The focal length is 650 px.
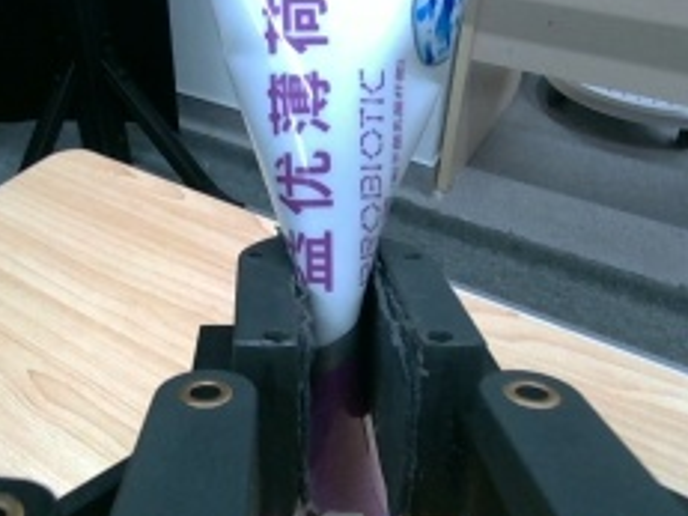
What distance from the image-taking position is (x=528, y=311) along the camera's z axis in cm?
123.0

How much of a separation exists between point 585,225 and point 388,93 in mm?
1428

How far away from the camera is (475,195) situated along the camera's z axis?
1.493 metres

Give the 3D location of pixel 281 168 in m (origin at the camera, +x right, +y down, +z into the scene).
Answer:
(-0.008, -0.012, 0.083)

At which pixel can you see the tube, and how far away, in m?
(329,117), 0.080 m

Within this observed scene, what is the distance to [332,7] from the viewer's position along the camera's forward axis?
2.94 inches

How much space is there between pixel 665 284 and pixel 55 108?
50.69 inches

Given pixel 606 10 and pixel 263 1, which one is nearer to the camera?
pixel 263 1

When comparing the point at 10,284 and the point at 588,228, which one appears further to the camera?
the point at 588,228

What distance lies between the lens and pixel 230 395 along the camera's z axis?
6.9cm

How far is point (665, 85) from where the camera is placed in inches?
46.14

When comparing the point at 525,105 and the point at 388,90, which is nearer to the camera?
the point at 388,90

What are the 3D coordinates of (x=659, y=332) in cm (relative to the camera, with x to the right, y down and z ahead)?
(55.1, 13.1, 120.7)

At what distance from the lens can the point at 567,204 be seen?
1.477m

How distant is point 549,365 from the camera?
0.362m

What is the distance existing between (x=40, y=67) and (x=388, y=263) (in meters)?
1.750

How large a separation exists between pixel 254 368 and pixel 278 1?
0.043m

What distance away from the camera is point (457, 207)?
1.453 metres
